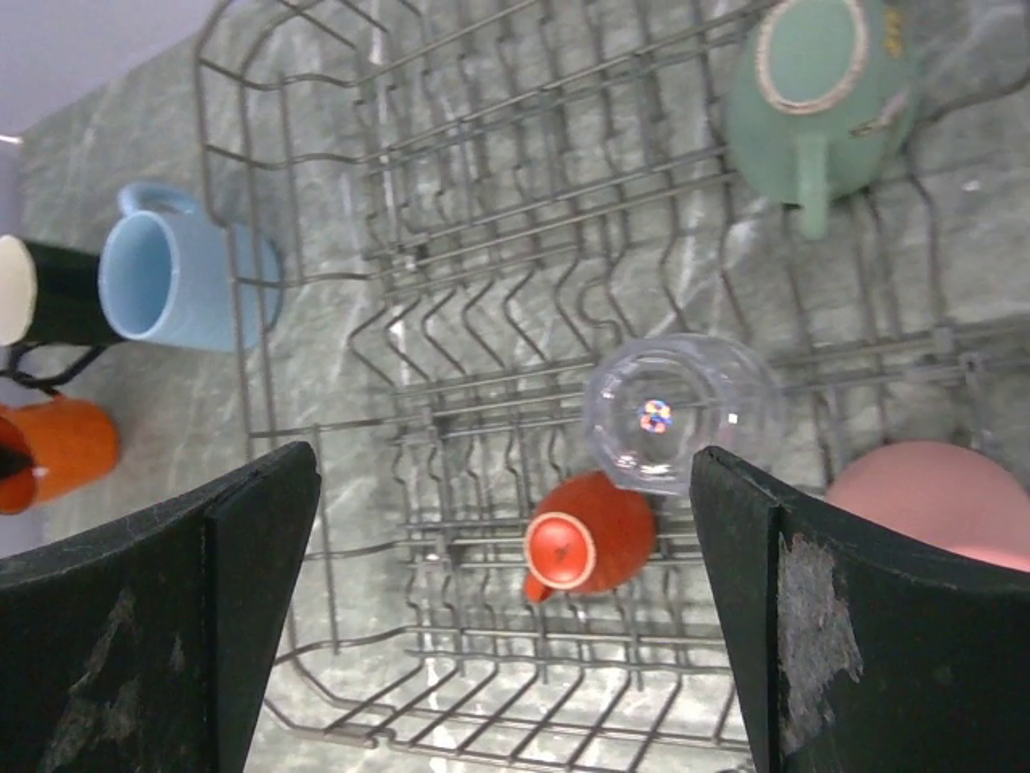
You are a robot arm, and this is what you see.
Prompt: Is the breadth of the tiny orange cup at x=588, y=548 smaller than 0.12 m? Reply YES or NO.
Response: YES

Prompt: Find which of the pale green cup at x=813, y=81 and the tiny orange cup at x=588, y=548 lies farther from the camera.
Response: tiny orange cup

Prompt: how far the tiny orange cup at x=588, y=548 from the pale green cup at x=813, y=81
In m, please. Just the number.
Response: 0.225

